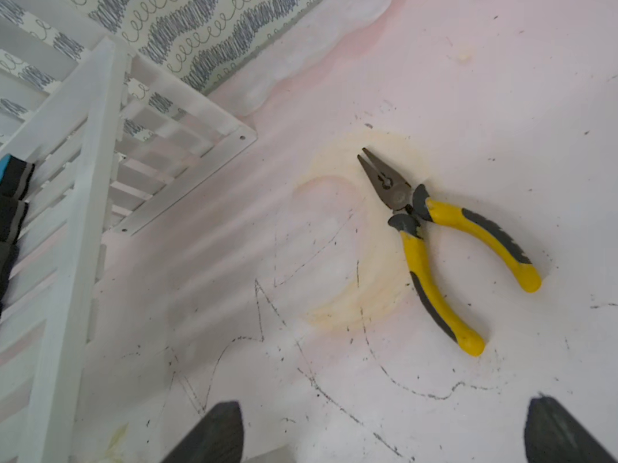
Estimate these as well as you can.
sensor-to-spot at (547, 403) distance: 84 mm
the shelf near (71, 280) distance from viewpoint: 205 mm
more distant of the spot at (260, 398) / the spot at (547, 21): The spot at (260, 398)
